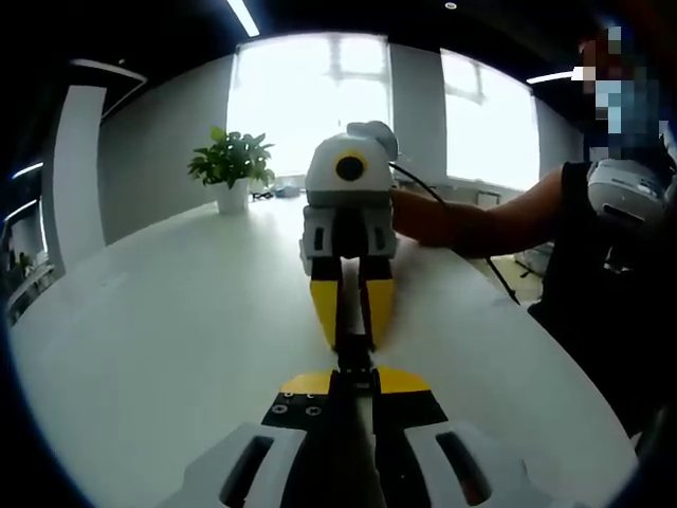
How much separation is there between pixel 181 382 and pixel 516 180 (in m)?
3.147

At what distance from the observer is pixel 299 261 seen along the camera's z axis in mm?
298

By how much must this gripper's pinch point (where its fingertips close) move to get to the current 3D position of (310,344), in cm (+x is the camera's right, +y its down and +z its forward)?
(-2.5, 0.5, 2.8)

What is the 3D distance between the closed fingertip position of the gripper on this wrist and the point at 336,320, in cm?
3.0

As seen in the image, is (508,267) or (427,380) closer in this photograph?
(427,380)

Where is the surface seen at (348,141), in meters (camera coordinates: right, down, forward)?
(0.000, -0.106, 0.169)

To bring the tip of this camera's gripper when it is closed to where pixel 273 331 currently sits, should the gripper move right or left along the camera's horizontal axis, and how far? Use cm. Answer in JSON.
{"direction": "left", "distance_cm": 5.6}

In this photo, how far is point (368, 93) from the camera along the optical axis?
176.2 cm

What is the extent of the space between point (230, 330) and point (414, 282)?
189 millimetres

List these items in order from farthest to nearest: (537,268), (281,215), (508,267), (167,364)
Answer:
(508,267) → (537,268) → (281,215) → (167,364)

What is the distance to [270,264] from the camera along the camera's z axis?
293 mm

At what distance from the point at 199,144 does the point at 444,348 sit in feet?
8.298

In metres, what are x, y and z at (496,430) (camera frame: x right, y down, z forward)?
(0.079, 0.087, 0.075)

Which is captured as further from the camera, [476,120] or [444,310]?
[476,120]

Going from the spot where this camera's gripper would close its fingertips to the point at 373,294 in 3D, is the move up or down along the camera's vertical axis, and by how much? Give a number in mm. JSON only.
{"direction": "up", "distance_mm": 30}

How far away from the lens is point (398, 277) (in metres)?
0.249

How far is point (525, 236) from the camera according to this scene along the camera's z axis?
0.952ft

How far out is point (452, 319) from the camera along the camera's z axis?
0.568ft

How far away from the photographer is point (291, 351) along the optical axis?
5.68 inches

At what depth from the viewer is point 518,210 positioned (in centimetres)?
29.1

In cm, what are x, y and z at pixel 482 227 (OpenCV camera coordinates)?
(21.8, -6.3, 31.4)

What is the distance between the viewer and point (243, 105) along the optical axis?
166.2 centimetres

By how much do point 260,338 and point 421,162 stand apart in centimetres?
224.1

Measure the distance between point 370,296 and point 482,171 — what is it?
262.2 centimetres

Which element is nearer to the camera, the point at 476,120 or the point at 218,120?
the point at 218,120

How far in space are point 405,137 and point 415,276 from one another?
210.2cm

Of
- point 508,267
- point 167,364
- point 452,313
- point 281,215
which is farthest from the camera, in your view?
point 508,267
